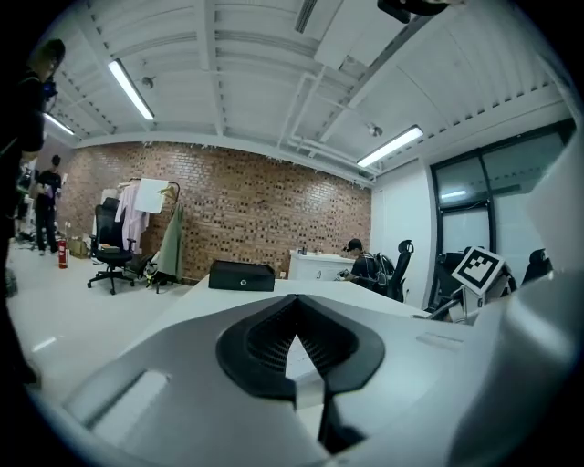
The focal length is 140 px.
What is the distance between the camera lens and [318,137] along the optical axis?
216.4 cm

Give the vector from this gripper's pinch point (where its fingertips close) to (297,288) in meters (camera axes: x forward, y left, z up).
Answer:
(0.472, -0.008, -0.210)

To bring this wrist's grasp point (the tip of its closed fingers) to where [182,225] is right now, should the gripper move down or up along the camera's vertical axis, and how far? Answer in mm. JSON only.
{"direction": "up", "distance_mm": 109}

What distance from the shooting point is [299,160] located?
2.434 m

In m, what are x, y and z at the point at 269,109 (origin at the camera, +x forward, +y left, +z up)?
(1.714, 0.367, 1.859)

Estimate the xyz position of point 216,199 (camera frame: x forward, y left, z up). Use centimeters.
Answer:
(206.1, 125.8, 49.9)

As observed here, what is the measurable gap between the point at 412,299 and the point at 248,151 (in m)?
3.820

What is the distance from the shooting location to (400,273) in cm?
123.0

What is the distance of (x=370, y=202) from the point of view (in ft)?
9.776

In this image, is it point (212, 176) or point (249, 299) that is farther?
point (212, 176)

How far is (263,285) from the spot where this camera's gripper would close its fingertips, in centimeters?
43.8

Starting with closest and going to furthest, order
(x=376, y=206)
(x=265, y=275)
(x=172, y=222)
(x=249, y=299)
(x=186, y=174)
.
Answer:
1. (x=249, y=299)
2. (x=265, y=275)
3. (x=172, y=222)
4. (x=186, y=174)
5. (x=376, y=206)

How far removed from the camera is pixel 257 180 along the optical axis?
2.267 metres

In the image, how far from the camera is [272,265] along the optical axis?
2.271m

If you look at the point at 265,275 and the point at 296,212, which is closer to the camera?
the point at 265,275

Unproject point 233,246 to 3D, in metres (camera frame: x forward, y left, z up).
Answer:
(2.110, 0.974, -0.277)

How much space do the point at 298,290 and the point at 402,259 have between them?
1.318 m

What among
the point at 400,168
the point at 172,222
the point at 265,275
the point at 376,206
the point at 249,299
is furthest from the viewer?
the point at 376,206

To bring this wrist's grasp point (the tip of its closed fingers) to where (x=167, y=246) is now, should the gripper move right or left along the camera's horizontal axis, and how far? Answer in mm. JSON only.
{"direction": "left", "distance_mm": 1644}

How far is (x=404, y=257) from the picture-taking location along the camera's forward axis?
121.3cm

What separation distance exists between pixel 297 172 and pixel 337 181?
0.891 meters

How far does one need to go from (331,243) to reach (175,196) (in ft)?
9.114

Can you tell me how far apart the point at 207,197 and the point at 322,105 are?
2.263 m

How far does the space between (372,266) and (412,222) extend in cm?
133.9

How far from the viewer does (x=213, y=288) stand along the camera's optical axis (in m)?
0.420

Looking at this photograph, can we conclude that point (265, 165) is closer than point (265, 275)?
No

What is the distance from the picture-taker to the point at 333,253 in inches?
102.90
